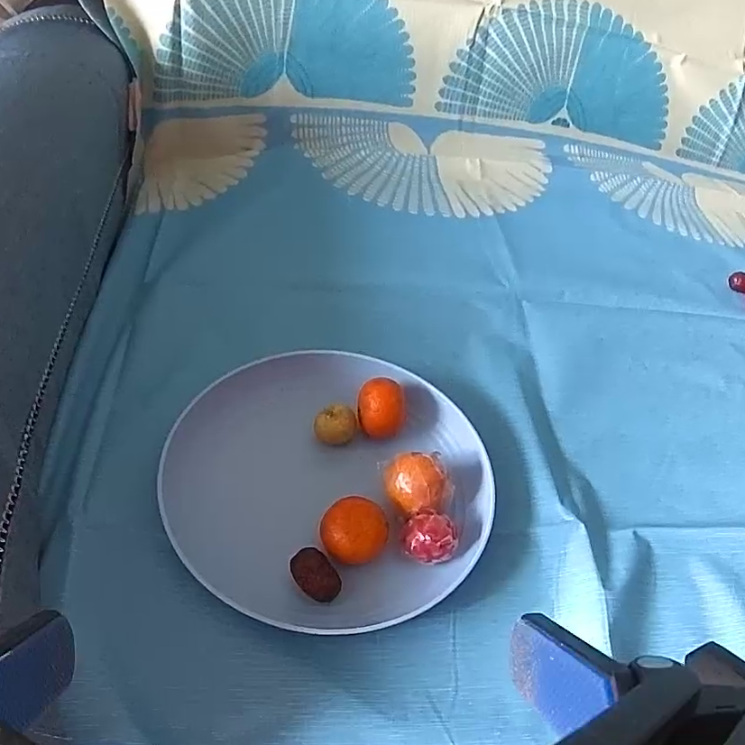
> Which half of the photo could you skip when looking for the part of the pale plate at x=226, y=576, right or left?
right
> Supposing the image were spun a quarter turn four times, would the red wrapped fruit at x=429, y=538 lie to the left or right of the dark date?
right
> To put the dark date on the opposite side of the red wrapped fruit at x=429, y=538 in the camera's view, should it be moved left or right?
right
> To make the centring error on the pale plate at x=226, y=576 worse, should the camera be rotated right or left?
right
